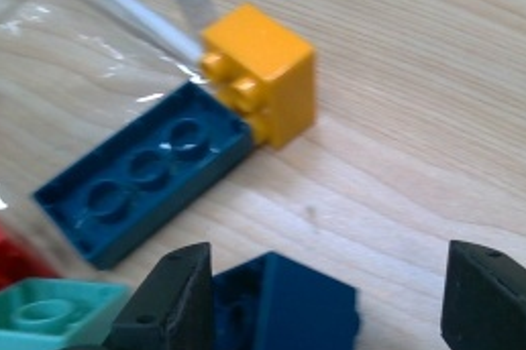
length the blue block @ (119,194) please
6.2 cm
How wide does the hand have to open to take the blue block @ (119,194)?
3.3 cm
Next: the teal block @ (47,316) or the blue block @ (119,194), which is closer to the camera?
the teal block
